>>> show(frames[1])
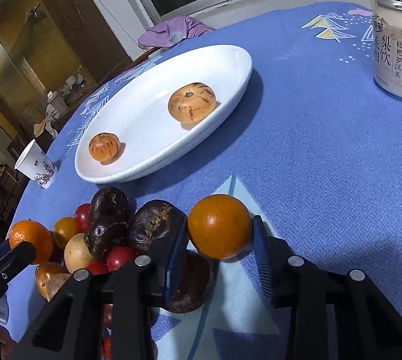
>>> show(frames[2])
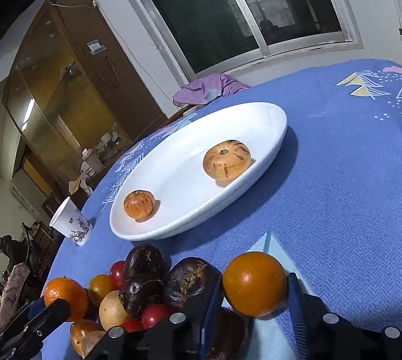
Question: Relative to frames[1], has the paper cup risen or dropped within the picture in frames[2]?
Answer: dropped

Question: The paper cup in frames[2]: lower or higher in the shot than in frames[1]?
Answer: lower

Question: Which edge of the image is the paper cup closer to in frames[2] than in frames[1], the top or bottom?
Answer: bottom

